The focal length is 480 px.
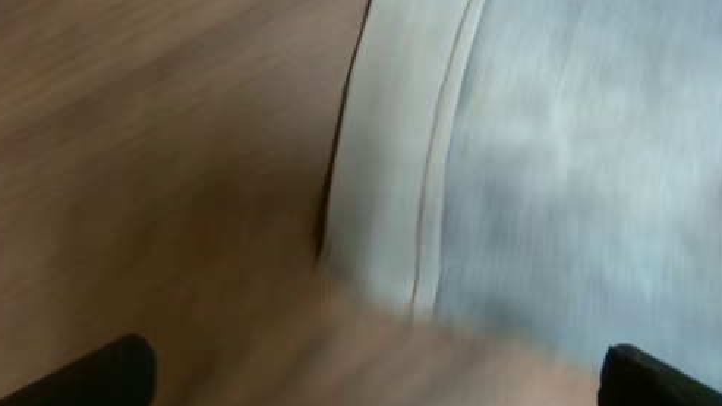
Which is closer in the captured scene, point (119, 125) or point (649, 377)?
point (649, 377)

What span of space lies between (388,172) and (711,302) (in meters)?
0.126

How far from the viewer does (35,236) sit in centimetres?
15.0

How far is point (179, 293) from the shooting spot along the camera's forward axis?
0.154 metres

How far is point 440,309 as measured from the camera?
6.28 inches

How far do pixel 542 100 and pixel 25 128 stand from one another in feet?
0.539

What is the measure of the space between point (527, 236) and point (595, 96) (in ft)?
0.175

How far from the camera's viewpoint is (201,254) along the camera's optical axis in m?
0.154

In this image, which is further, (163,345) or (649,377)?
(163,345)

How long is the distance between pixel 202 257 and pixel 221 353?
0.105ft

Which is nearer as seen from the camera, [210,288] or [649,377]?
[649,377]

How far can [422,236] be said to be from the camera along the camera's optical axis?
15.8 centimetres

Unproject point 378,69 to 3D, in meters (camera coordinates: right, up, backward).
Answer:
(0.006, 0.043, -0.153)

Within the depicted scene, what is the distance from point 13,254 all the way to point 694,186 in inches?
8.92

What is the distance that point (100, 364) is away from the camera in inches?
3.16

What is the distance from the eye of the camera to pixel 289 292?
156 millimetres

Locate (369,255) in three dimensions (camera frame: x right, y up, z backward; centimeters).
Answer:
(0.3, -1.7, -15.7)

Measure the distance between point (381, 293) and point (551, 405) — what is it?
73 mm

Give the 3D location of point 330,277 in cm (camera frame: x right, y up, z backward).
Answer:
(-1.0, -2.4, -15.7)

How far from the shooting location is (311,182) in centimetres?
15.4

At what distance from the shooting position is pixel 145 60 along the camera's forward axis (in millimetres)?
149
